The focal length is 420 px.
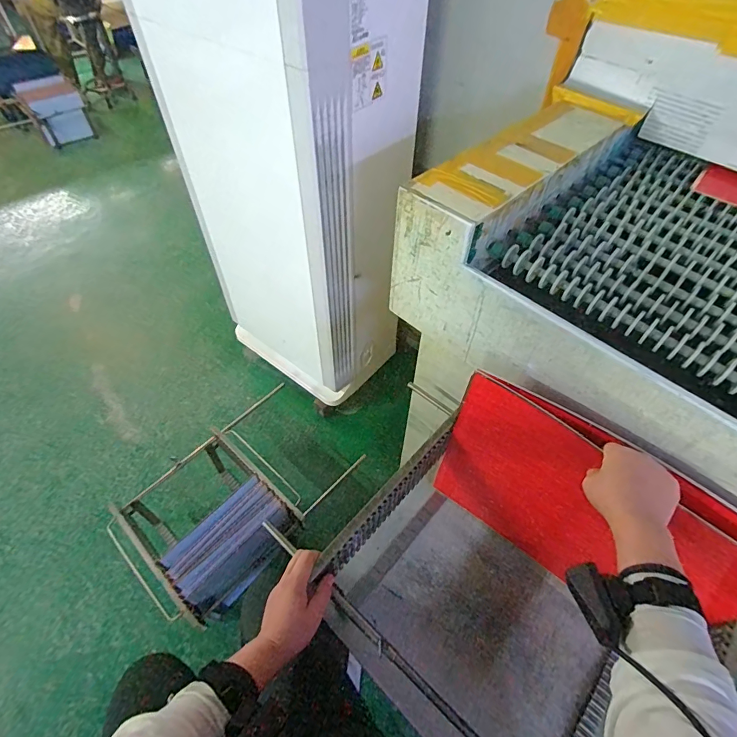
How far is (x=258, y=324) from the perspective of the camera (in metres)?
1.610

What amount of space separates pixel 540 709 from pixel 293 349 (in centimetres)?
122.5

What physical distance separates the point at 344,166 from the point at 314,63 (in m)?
0.219

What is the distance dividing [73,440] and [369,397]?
1.152 m

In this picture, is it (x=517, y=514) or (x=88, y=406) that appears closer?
(x=517, y=514)

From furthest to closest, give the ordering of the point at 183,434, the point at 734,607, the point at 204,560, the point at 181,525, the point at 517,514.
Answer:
1. the point at 183,434
2. the point at 181,525
3. the point at 204,560
4. the point at 517,514
5. the point at 734,607

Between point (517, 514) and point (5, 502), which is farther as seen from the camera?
point (5, 502)

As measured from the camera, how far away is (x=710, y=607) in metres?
0.661

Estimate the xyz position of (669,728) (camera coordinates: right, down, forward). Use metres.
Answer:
(0.228, 0.272, 0.321)

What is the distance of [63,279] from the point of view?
7.148ft

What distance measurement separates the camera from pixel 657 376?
21.27 inches

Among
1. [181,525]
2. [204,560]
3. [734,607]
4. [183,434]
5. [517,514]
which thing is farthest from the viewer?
[183,434]

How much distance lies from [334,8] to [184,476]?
1.403 meters

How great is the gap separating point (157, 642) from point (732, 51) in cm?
189.9

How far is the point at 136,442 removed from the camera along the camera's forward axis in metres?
1.604

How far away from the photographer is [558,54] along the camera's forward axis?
920 mm

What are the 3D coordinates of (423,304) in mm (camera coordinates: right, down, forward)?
(102, -118, 782)

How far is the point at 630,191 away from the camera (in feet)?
2.695

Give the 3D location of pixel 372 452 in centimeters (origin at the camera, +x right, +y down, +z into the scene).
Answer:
(1.5, 31.7, 160.0)

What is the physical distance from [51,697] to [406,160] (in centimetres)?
174.8

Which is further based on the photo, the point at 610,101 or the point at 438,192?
the point at 610,101

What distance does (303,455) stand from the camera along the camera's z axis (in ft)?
5.262

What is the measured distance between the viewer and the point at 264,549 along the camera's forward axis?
124.0 centimetres
